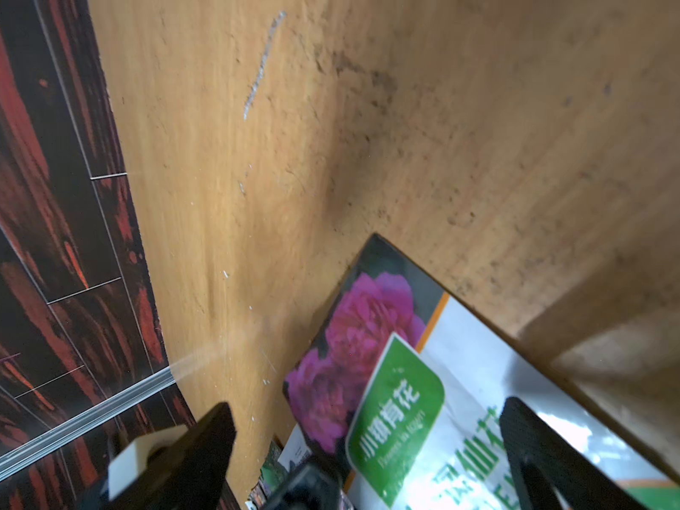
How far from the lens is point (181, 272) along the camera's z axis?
1.374 feet

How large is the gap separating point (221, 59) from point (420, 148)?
0.481ft

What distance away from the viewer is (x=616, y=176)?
0.07 meters

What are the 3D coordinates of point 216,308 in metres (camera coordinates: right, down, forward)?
(-0.145, 0.059, 0.349)

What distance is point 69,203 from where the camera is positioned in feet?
1.60

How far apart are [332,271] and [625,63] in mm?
132

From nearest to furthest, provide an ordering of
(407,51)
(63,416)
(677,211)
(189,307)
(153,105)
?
1. (677,211)
2. (407,51)
3. (153,105)
4. (189,307)
5. (63,416)

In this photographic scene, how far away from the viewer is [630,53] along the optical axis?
58mm

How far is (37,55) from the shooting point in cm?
37.1

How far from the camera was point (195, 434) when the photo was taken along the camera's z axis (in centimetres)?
8.0

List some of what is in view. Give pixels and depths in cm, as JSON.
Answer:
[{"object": "magenta-flower packet", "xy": [371, 336], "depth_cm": 13.9}]

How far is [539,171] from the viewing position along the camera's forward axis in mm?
76

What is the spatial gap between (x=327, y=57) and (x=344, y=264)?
0.288 feet

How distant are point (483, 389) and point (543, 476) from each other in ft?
0.16

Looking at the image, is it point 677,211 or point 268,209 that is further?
point 268,209

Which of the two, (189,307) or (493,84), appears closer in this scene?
(493,84)

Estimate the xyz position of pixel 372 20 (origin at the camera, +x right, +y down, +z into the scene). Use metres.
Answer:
(0.012, -0.077, 0.099)

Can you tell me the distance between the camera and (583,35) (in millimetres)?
62
